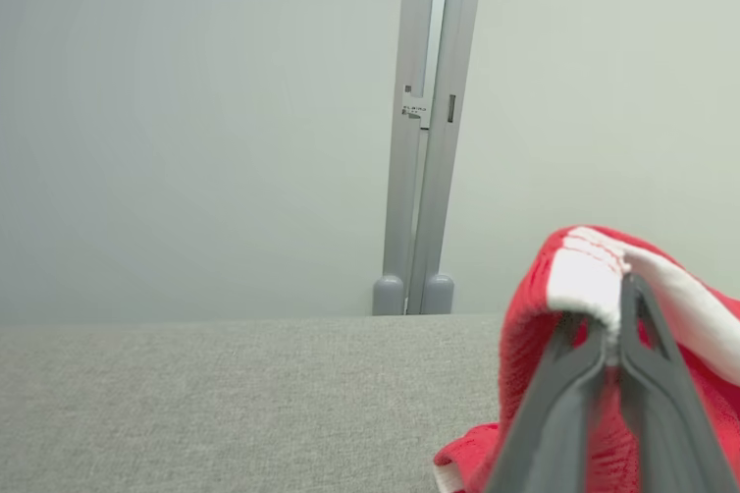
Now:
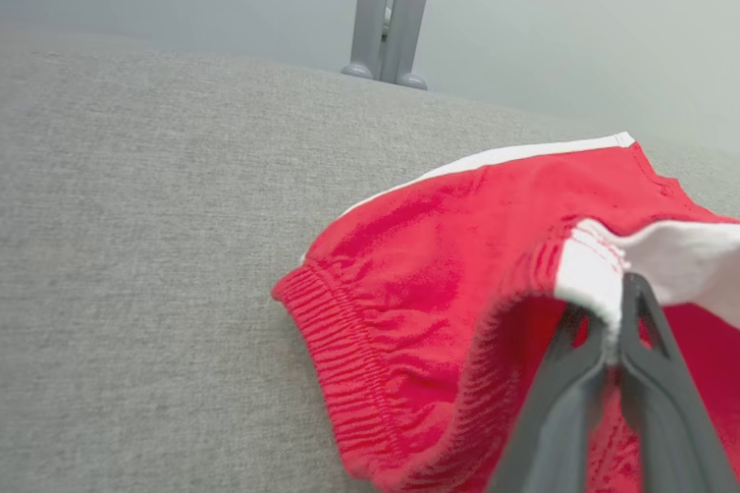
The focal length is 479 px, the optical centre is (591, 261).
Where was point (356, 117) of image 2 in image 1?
[375, 380]
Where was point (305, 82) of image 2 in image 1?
[330, 346]
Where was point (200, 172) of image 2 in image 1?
[225, 492]
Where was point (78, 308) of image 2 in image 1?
out of view
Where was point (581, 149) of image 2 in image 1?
hidden
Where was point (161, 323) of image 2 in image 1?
out of view
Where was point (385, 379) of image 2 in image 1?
out of view
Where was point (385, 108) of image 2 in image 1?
[403, 359]
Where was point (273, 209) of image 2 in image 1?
out of view
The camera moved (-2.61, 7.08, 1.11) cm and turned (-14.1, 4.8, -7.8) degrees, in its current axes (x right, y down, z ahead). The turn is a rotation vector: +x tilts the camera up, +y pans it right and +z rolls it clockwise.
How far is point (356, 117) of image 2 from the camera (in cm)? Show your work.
Match in image 1: (375, 380)
Lens distortion: small
Without the rotation = (375, 380) rotated by (14.1, -4.8, 7.8) degrees = (324, 229)
Parallax in y = 229 - 117 = 112 px
Pixels from centre = 229 - 261 = -32 px
Depth = (focal length * move down - pixels from centre * move ahead) / parallax = (479 * 7.08 - (-32) * 1.11) / 112 = (3391.32 - (-35.52)) / 112 = 3426.84 / 112 = 30.6 cm
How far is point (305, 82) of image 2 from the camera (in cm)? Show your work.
Match in image 1: (330, 346)
Lens distortion: small
Without the rotation = (330, 346) rotated by (14.1, -4.8, 7.8) degrees = (275, 188)
Parallax in y = 188 - 82 = 106 px
Pixels from centre = 188 - 261 = -73 px
Depth = (focal length * move down - pixels from centre * move ahead) / parallax = (479 * 7.08 - (-73) * 1.11) / 106 = (3391.32 - (-81.03)) / 106 = 3472.35 / 106 = 32.8 cm
